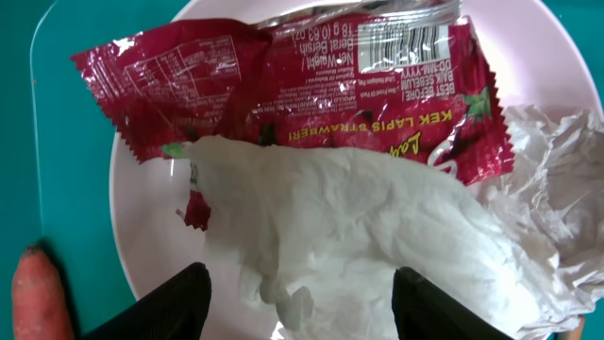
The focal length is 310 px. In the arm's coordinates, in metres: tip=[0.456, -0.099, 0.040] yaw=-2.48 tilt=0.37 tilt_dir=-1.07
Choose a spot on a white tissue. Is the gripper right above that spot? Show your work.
White tissue: at (332, 215)
Going straight down, the gripper lands at: (299, 279)
Error right in the picture: about 0.009 m
Error up in the picture: about 0.022 m
Picture right, in the arm's axes = (cos(yaw), sin(yaw)) = (cos(-2.48), sin(-2.48)) = (-0.789, -0.614)
Picture up, in the arm's axes = (-sin(yaw), cos(yaw)) = (0.614, -0.789)
Move = error right * picture right + error up * picture up = 0.009 * (-0.789, -0.614) + 0.022 * (0.614, -0.789) = (0.006, -0.023) m
New position = tip + move = (0.456, -0.099) + (0.006, -0.023) = (0.462, -0.122) m
Length of the move = sqrt(0.006^2 + (-0.023)^2) = 0.024 m
Lined up (within 0.02 m)? 0.024 >= 0.02, so no
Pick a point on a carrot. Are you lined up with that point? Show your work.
Carrot: at (41, 315)
Going straight down, the gripper lands at: (299, 279)
Error right in the picture: about -0.099 m
Error up in the picture: about -0.025 m
Picture right, in the arm's axes = (cos(yaw), sin(yaw)) = (cos(-2.48), sin(-2.48)) = (-0.789, -0.614)
Picture up, in the arm's axes = (-sin(yaw), cos(yaw)) = (0.614, -0.789)
Move = error right * picture right + error up * picture up = -0.099 * (-0.789, -0.614) + (-0.025) * (0.614, -0.789) = (0.063, 0.081) m
New position = tip + move = (0.456, -0.099) + (0.063, 0.081) = (0.519, -0.018) m
Length of the move = sqrt(0.063^2 + 0.081^2) = 0.103 m
Lined up (within 0.02 m)? 0.103 >= 0.02, so no
